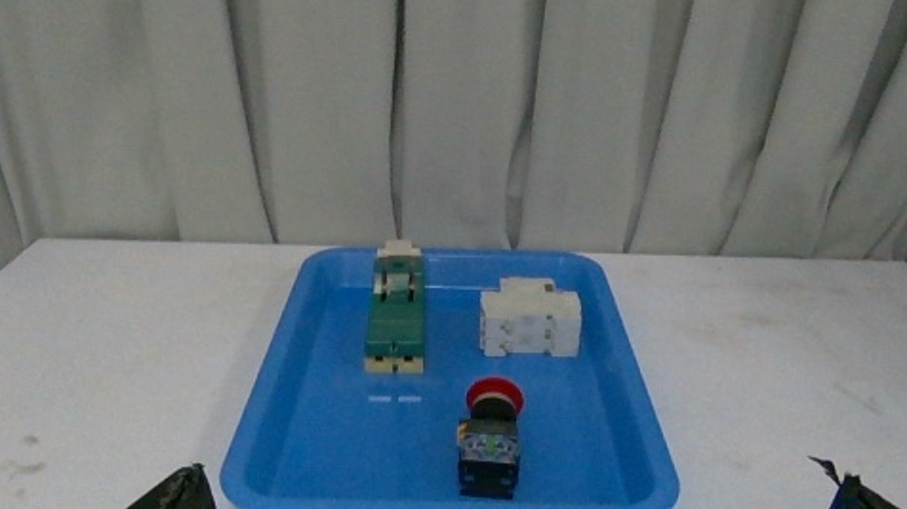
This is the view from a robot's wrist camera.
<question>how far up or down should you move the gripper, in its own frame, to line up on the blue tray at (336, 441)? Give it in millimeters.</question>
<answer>Move the gripper 256mm down.</answer>
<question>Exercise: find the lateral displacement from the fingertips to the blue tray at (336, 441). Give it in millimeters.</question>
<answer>For the blue tray at (336, 441): 77mm left.</answer>
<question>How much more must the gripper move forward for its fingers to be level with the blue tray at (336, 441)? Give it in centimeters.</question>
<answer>The blue tray at (336, 441) is 31.8cm ahead.</answer>
